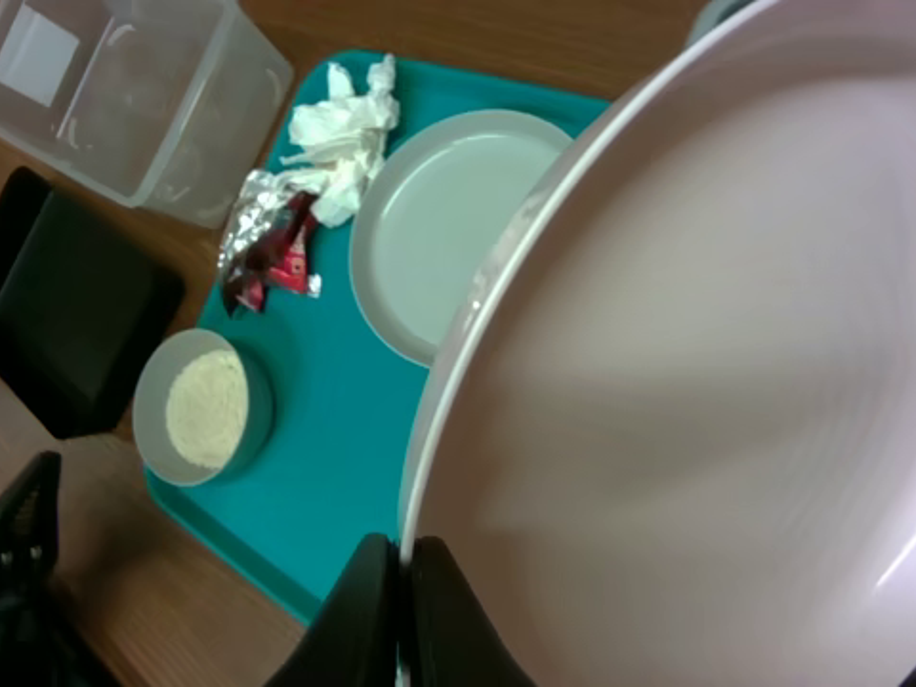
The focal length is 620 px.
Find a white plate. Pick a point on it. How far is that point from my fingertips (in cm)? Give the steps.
Where the fingertips would meet: at (399, 568), depth ≈ 9.5 cm
White plate: at (451, 187), depth ≈ 45.3 cm
Ahead = object depth - fingertip depth = 45.3 - 9.5 = 35.8 cm
Right of the fingertips ≈ 3.7 cm
Down from the fingertips ≈ -14.7 cm
Straight-line distance = sqrt(ahead^2 + right^2 + down^2) = sqrt(35.8^2 + 3.7^2 + (-14.7)^2) = 38.9 cm
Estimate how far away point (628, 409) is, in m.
0.134
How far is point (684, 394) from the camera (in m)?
0.139
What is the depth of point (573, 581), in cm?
13.6
